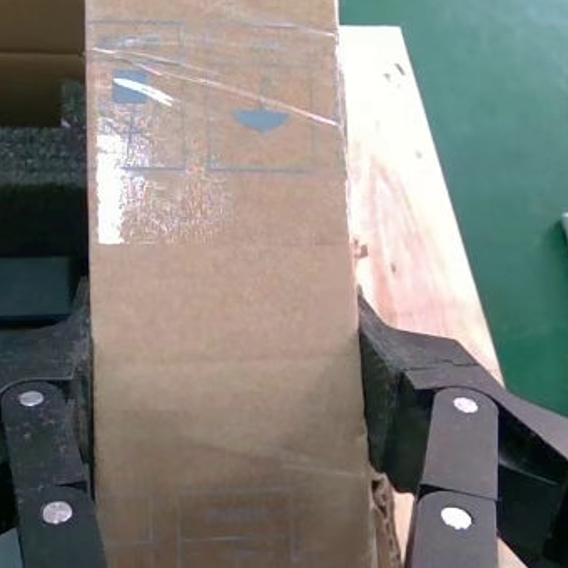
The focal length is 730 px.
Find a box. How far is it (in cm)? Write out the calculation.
Position in the image: (228, 391)
Edges: (90, 274), (350, 257)
Span in the image = √((350 - 90)² + (274 - 257)²) = 261 px
True span ≈ 5.1 cm
Depth = focal length · true span / span in the image = 730 · 5.1 / 261 = 14.3 cm
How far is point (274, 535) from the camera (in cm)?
13.7
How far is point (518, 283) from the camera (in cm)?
122.0
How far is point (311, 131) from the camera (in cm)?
14.4
